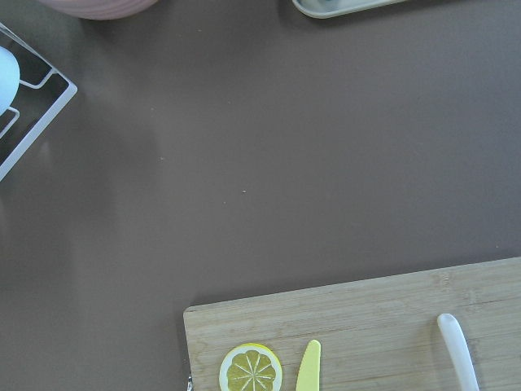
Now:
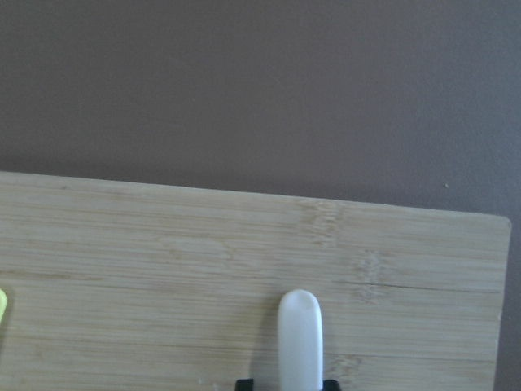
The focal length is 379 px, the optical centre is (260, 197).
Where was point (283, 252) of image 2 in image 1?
[429, 298]
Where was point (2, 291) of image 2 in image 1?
[317, 340]
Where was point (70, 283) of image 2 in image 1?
[342, 332]
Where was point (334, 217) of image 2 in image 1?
[447, 277]
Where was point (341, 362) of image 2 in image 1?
[469, 342]
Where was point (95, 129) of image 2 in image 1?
[328, 262]
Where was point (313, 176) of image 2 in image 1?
[430, 258]
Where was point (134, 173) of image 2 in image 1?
[349, 277]
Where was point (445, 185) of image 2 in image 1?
[496, 246]
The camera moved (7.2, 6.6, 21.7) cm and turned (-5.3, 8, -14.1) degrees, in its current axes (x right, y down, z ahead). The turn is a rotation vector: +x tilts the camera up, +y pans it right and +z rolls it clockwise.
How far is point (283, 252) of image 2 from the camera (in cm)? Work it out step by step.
Same point in image 1: (429, 298)
Lens distortion: small
With the camera's turn undone = (429, 298) rotated by (5.3, -8, 14.1) degrees = (343, 287)
Parallax in x = 343 - 283 = 60 px
Pixels from centre = 343 - 260 = 83 px
Depth = (focal length * move right - pixels from centre * move ahead) / parallax = (379 * 7.2 - 83 * 21.7) / 60 = (2728.8 - 1801.1) / 60 = 927.7 / 60 = 15.5 cm
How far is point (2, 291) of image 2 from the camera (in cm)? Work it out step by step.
Same point in image 1: (317, 340)
Lens distortion: small
With the camera's turn undone = (317, 340) rotated by (5.3, -8, 14.1) degrees = (232, 304)
Parallax in x = 232 - 2 = 230 px
Pixels from centre = 232 - 260 = -28 px
Depth = (focal length * move right - pixels from centre * move ahead) / parallax = (379 * 7.2 - (-28) * 21.7) / 230 = (2728.8 - (-607.6)) / 230 = 3336.4 / 230 = 14.5 cm
